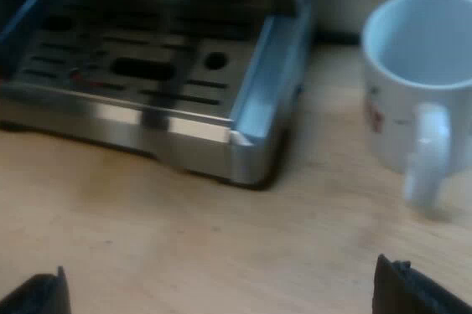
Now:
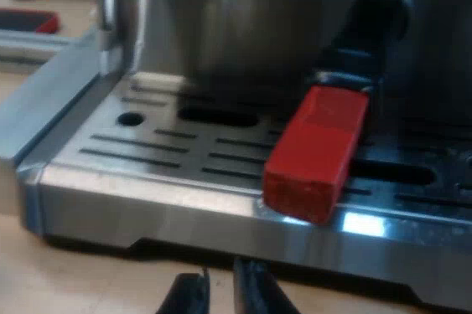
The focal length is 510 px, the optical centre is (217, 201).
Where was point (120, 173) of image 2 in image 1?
out of view
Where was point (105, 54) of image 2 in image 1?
out of view
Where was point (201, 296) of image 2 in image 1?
on the gripper
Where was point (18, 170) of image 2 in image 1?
out of view
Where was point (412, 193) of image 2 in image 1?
[152, 87]
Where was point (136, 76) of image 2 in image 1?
out of view
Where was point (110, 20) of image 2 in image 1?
out of view
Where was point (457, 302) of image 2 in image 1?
[177, 163]
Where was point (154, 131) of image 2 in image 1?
hidden
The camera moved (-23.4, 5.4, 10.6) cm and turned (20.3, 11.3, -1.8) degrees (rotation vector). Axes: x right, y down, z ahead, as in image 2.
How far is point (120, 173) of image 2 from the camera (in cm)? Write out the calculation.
Match in image 1: out of view, so can't triangulate
Estimated depth ≈ 30.2 cm
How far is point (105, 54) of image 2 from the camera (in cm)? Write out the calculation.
Match in image 1: out of view, so can't triangulate
Estimated depth ≈ 37.4 cm
